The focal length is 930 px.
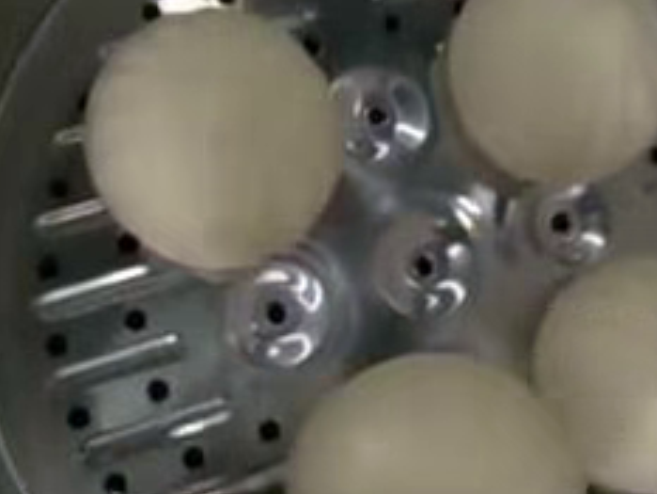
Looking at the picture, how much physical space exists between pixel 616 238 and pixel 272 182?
0.415ft

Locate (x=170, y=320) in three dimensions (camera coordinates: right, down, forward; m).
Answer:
(-0.048, 0.023, 0.289)

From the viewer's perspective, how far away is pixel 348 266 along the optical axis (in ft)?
0.977

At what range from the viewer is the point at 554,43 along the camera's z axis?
277 millimetres

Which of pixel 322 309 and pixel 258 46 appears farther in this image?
pixel 322 309

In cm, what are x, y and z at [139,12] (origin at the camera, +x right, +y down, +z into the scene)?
(-6.0, -7.4, 30.4)

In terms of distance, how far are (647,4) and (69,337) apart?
204 millimetres

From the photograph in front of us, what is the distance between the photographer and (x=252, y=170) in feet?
0.828

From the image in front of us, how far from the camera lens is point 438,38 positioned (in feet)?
1.034

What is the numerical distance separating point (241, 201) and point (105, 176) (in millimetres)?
39

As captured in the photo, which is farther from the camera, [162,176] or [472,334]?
[472,334]

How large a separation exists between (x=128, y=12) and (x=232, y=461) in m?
0.145

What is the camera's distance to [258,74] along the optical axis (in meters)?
0.255

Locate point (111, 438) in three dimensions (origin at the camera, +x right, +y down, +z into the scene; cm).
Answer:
(-6.5, 5.8, 28.2)

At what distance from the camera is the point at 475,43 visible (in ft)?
0.954

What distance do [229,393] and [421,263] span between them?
0.074m

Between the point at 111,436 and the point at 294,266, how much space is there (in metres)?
0.076

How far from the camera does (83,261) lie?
28.8 centimetres

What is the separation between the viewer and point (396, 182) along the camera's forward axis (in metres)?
0.304

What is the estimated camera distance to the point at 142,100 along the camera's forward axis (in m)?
0.252

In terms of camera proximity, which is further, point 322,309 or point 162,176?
point 322,309
